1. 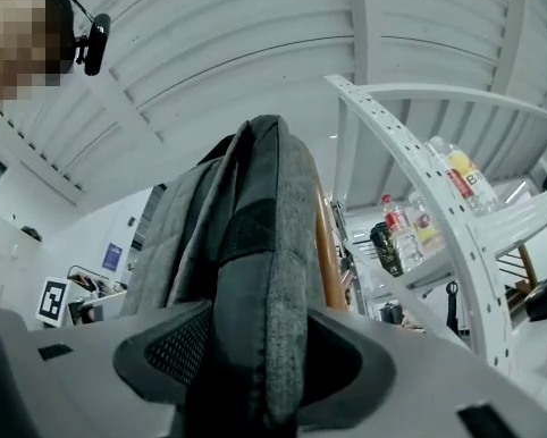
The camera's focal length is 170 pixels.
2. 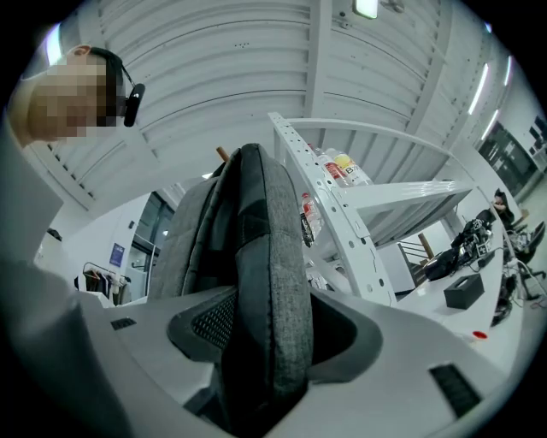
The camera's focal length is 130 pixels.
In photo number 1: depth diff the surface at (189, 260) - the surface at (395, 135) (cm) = -13
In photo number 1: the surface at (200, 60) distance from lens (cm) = 88
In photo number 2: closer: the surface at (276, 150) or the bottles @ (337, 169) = bottles @ (337, 169)
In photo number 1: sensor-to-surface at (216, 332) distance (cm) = 8
